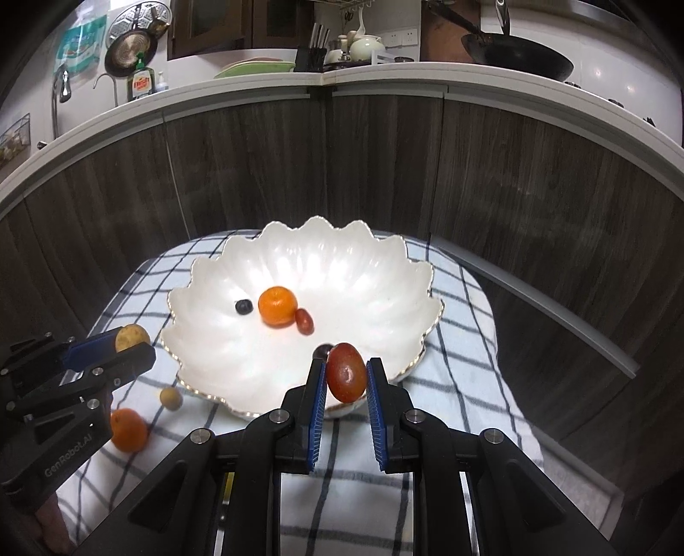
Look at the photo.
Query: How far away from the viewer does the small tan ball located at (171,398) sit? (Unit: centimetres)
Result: 20.5cm
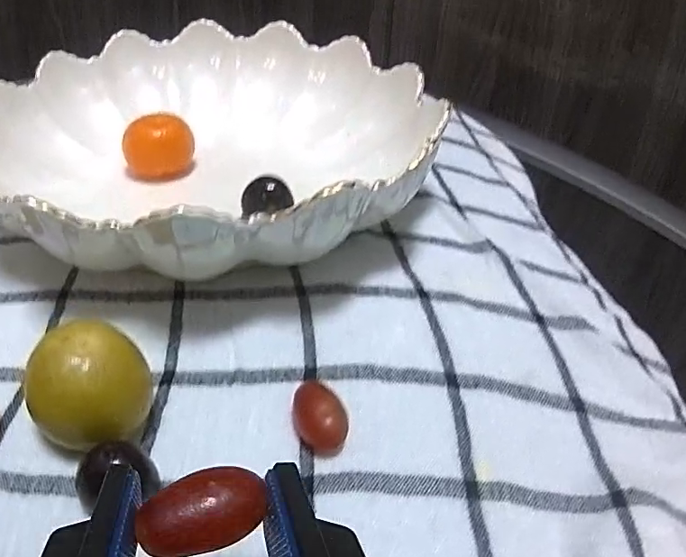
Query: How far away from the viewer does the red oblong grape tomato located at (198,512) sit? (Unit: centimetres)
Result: 9.9cm
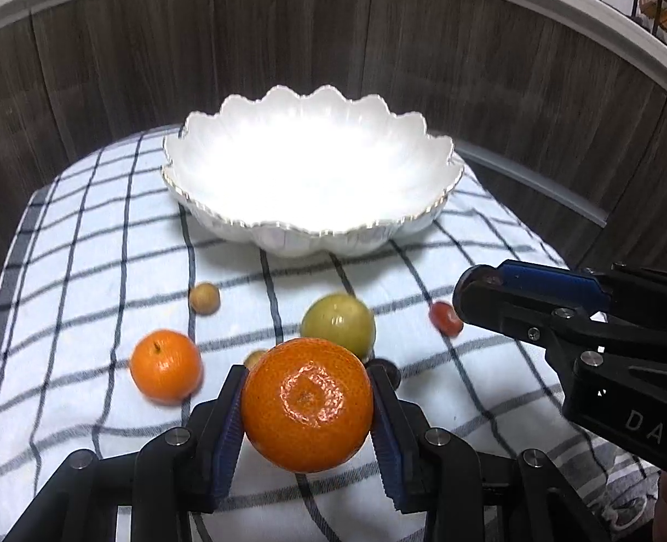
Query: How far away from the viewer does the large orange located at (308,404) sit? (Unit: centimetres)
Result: 9.0cm
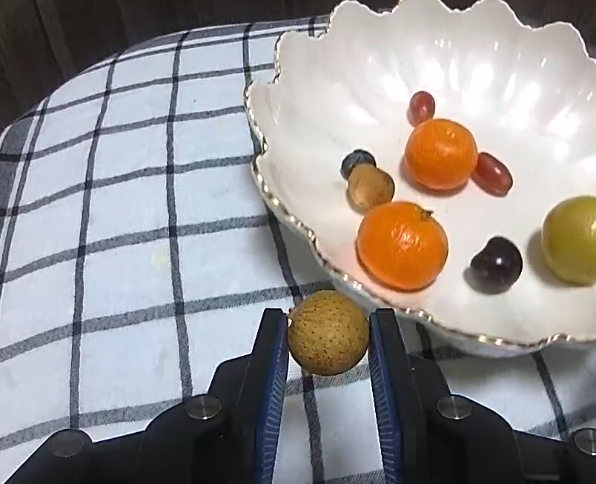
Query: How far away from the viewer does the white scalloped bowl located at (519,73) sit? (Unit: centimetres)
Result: 30.9cm
